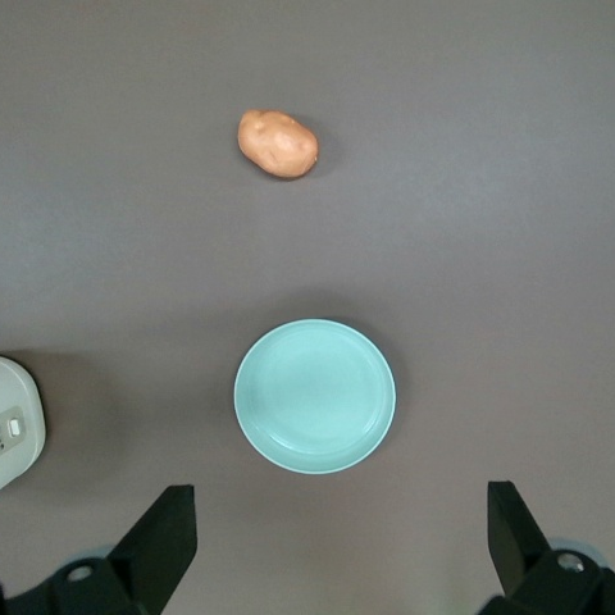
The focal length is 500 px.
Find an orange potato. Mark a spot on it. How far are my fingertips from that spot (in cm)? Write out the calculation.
Where the fingertips would meet: pixel (346, 478), depth ≈ 15.5 cm
Orange potato: pixel (278, 142), depth ≈ 53.9 cm
Forward = object depth − fingertip depth = 53.9 − 15.5 = 38.4 cm
Right of the fingertips ≈ -9.8 cm
Down from the fingertips ≈ -23.5 cm
Distance = √(forward² + right² + down²) = √(38.4² + (-9.8)² + (-23.5)²) = 46.1 cm
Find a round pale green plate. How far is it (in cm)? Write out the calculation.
Location: (314, 397)
Opposite edges: (233, 397), (396, 397)
Size in the image = 396 − 233 = 163 px
Actual size ≈ 20.0 cm
Depth = focal length × actual size ÷ size in the image = 500 × 20.0 ÷ 163 = 61.3 cm
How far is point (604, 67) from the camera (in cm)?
58.6
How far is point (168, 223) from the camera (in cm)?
59.9
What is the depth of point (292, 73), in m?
0.578
